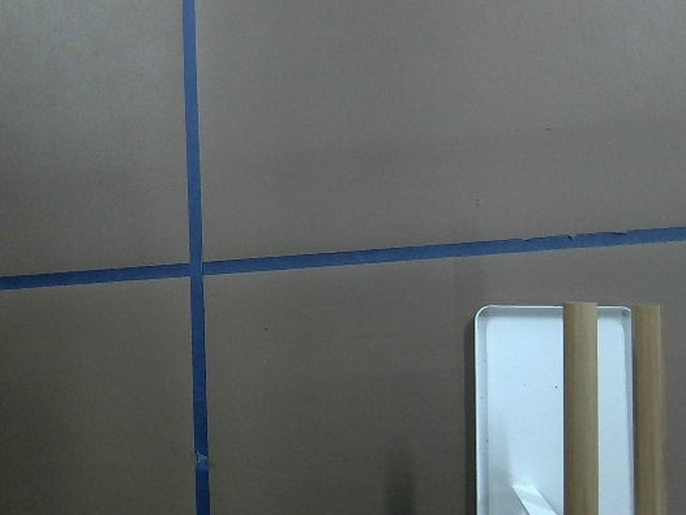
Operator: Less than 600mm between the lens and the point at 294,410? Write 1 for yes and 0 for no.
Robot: 1
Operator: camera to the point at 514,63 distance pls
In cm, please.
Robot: 43.5cm or so.
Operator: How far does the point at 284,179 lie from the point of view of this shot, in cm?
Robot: I'd estimate 44.4cm.
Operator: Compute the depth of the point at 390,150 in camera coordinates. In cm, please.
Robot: Close to 43.8cm.
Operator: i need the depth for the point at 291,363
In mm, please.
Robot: Roughly 426mm.
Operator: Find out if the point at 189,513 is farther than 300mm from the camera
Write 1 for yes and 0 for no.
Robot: 1
